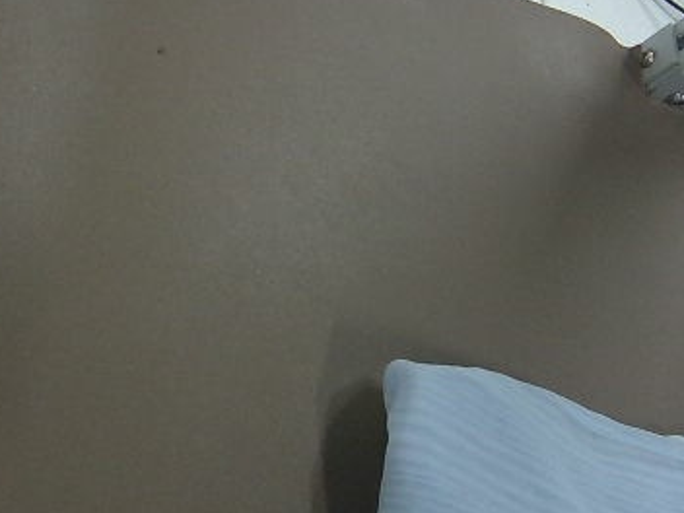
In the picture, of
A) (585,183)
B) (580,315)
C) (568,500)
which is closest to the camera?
(568,500)

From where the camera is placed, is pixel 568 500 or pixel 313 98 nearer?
pixel 568 500

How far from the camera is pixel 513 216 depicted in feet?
1.301

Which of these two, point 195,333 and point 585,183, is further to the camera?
point 585,183

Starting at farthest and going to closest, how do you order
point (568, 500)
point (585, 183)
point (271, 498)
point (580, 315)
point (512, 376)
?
point (585, 183)
point (580, 315)
point (512, 376)
point (568, 500)
point (271, 498)

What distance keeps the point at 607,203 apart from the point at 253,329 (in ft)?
0.660

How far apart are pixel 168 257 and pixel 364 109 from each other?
11.7 cm

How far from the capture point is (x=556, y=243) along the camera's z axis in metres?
0.403

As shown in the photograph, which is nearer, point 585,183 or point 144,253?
point 144,253

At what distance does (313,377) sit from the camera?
31.5 cm

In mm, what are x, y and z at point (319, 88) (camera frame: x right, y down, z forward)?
(-9, -69, 368)

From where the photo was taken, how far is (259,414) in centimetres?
29.8

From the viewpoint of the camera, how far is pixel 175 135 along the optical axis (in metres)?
0.323

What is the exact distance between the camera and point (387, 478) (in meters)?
0.290

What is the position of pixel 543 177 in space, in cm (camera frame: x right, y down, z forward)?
(9.0, -3.6, 41.6)

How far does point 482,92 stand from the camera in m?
0.417

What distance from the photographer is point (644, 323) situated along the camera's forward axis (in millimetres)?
413

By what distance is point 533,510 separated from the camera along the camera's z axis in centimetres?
31.9

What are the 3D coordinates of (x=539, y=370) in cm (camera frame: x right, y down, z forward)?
(7.7, 4.5, 37.0)

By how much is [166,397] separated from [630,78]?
311 mm

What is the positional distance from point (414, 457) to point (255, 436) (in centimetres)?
5.1

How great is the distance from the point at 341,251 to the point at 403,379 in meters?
0.058
